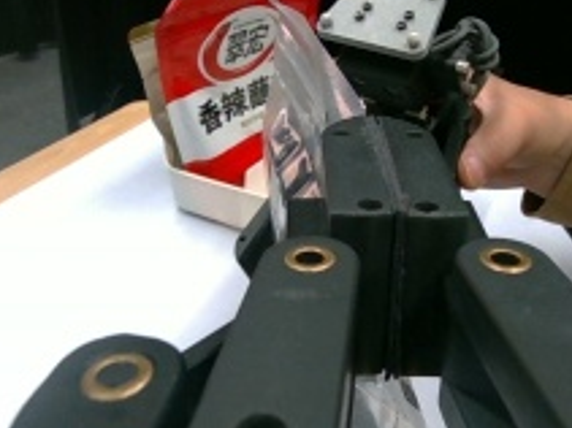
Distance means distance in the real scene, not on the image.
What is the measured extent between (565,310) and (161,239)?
47.1 cm

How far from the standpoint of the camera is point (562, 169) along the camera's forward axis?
351 mm

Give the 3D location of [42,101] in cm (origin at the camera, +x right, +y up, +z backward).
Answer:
(-90.6, 42.3, -226.4)

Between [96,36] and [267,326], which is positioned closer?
[267,326]

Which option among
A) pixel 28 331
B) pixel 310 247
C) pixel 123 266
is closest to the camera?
pixel 310 247

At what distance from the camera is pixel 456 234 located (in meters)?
0.086

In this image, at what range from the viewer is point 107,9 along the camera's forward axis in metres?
1.526

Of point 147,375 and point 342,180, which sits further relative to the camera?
point 342,180

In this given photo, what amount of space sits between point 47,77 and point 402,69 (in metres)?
2.473

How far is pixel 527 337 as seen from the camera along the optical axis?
0.204 feet

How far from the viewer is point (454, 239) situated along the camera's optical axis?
87 mm

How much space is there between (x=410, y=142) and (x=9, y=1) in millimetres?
2702

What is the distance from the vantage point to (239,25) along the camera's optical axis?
468 mm

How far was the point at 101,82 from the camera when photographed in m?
1.640

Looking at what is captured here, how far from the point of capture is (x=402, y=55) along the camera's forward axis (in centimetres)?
25.5

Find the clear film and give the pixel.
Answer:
(294, 101)

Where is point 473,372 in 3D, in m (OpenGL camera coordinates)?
(0.026, -0.022, -0.080)

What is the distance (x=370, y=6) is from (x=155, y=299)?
282mm
